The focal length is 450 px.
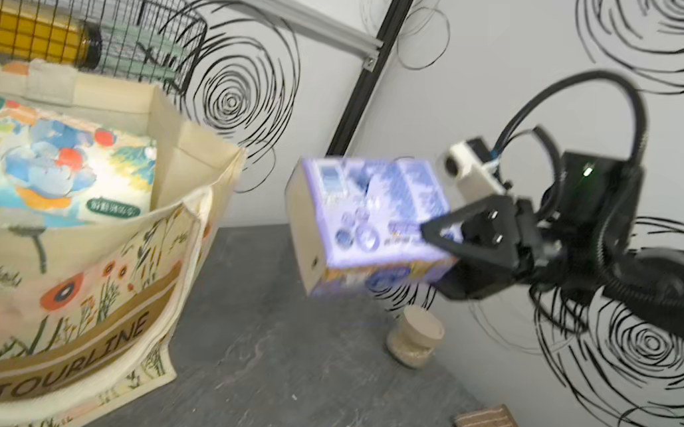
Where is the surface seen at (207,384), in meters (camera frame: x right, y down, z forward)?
(-0.174, 0.206, 0.560)

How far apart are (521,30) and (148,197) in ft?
2.269

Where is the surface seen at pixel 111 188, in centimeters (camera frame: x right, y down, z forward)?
(-21.4, -2.2, 39.9)

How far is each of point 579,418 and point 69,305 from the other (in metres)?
0.782

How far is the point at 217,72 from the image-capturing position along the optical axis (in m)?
0.750

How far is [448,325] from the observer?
0.901 m

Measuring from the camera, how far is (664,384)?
69.0cm

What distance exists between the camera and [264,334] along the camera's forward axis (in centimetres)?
68.8

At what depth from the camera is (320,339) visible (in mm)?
742

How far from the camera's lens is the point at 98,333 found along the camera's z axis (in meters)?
0.362

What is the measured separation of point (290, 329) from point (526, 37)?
2.034 ft

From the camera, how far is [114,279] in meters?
0.326

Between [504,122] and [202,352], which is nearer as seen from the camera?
[202,352]

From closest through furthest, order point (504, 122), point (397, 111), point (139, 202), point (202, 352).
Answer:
point (139, 202), point (202, 352), point (504, 122), point (397, 111)

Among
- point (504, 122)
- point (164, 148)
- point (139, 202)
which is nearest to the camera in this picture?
point (139, 202)

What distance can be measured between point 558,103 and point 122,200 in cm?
69.0

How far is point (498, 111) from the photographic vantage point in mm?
831

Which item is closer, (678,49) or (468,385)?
(678,49)

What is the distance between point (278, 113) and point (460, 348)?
1.849 ft

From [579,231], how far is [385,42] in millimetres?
647

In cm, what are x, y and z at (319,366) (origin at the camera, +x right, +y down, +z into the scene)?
(-3.7, 22.2, 68.4)

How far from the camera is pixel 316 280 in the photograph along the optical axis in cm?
34.9

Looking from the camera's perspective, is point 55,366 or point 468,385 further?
point 468,385
